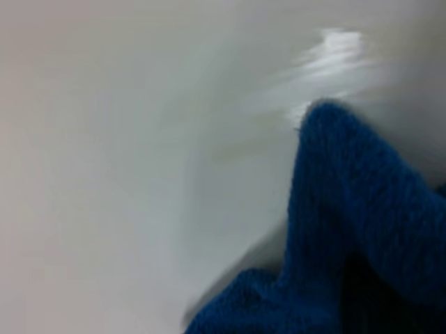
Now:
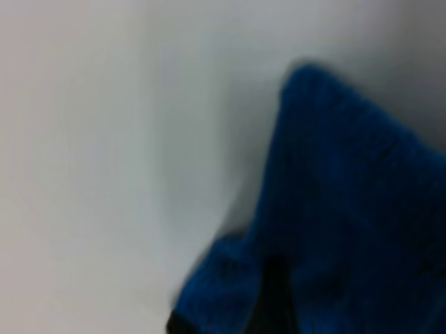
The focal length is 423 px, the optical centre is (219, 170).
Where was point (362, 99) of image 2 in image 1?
moved
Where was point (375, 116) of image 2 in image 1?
moved
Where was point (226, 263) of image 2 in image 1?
moved
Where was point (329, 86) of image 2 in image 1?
moved
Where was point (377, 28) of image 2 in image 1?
out of view
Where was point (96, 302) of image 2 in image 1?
out of view
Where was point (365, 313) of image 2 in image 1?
out of view
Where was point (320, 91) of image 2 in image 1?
moved
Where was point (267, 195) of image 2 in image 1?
moved
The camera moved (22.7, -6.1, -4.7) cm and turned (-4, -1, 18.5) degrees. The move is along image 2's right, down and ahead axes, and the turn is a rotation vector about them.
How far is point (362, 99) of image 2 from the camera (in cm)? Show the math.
In image 1: it moved, so can't triangulate
Depth by eye ≈ 11.0 cm
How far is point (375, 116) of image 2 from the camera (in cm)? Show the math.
In image 1: it moved, so can't triangulate
Depth by eye ≈ 10.9 cm
